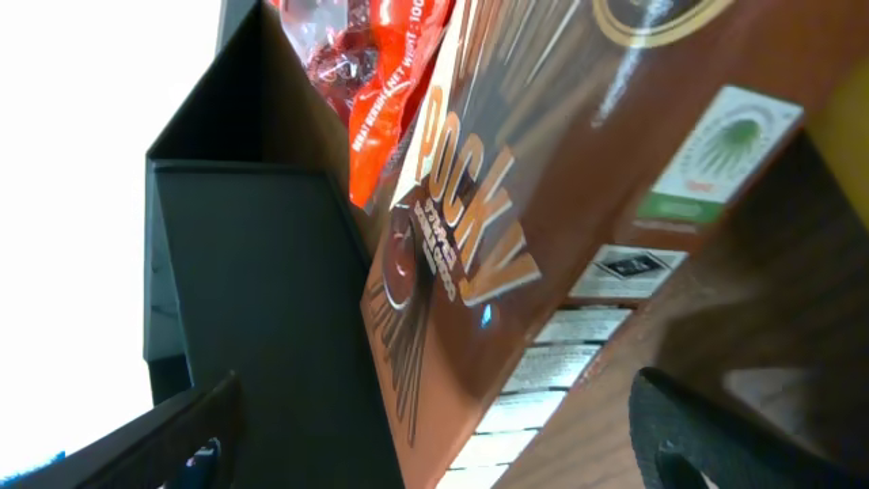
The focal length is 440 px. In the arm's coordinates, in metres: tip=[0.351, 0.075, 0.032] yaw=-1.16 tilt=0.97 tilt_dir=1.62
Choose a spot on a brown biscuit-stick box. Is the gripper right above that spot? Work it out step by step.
Brown biscuit-stick box: at (614, 109)
Spot straight below the gripper: (451, 396)
Offset right in the picture ≈ 0.038 m
Offset up in the picture ≈ 0.058 m
Picture right, in the arm's axes = (cos(yaw), sin(yaw)) = (cos(-1.16), sin(-1.16)) = (0.399, -0.917)
Picture up, in the arm's axes = (-sin(yaw), cos(yaw)) = (0.917, 0.399)
Move = offset right * picture right + offset up * picture up = 0.038 * (0.399, -0.917) + 0.058 * (0.917, 0.399) = (0.068, -0.012) m
Target = tip + move = (0.351, 0.075) + (0.068, -0.012) = (0.419, 0.063) m
Length of the move = sqrt(0.068^2 + (-0.012)^2) = 0.069 m
Lined up (within 0.02 m)? 0.069 >= 0.02, so no
